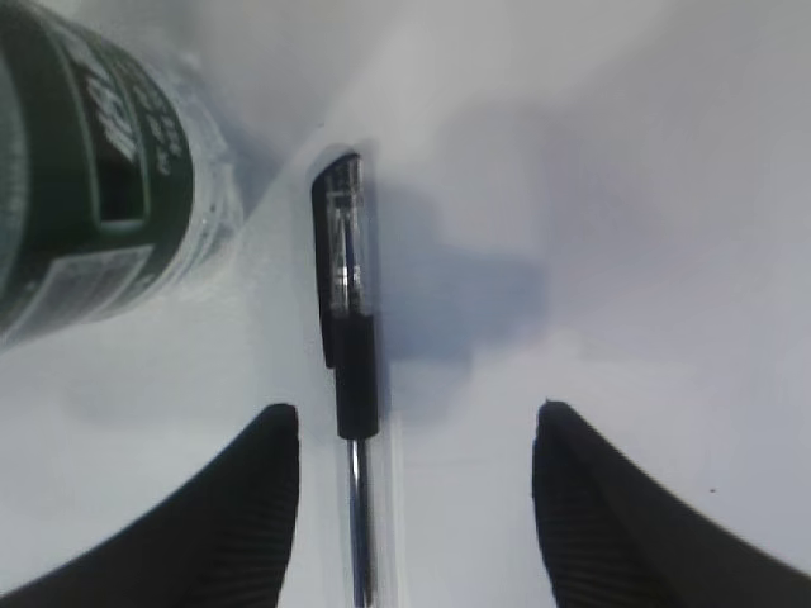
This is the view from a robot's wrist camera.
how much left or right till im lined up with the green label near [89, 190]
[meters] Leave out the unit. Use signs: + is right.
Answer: -0.044
